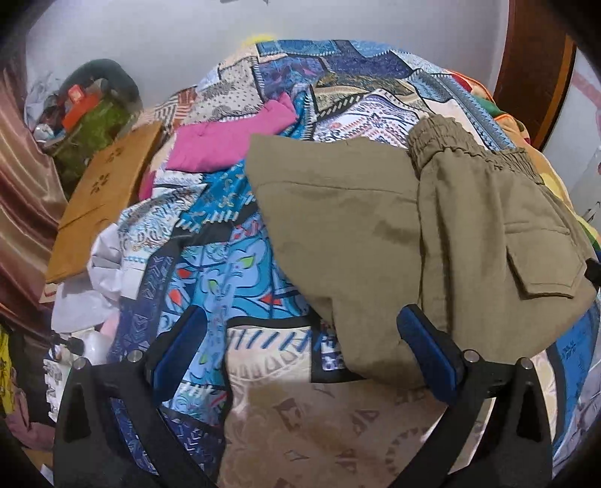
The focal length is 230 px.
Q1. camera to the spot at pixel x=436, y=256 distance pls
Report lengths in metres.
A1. The camera is 0.111 metres from the spot at pixel x=436, y=256.

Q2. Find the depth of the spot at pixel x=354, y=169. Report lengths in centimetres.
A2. It's 15.5 centimetres away.

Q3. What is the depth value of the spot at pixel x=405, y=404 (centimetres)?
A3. Approximately 7.8 centimetres.

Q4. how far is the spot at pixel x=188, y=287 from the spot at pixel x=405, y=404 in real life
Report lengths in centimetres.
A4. About 22.3 centimetres, straight-line.

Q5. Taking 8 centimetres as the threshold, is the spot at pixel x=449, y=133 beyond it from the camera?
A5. Yes

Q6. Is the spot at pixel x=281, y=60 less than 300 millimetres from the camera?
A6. No

